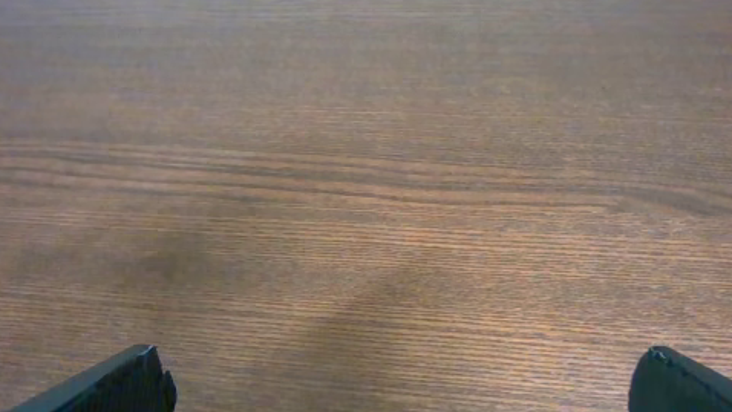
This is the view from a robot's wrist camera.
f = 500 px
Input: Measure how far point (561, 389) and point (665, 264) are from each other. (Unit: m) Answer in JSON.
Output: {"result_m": 0.084}
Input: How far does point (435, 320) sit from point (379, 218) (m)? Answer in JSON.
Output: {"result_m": 0.064}
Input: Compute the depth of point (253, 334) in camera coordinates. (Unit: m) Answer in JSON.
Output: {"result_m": 0.230}
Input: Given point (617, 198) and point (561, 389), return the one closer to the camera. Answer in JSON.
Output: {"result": "point (561, 389)"}
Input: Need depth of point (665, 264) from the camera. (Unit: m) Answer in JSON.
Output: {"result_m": 0.227}
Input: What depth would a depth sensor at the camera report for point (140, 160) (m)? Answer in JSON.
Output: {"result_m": 0.307}
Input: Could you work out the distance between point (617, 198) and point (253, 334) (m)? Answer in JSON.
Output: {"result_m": 0.195}
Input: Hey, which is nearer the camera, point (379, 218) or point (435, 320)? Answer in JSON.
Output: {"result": "point (435, 320)"}
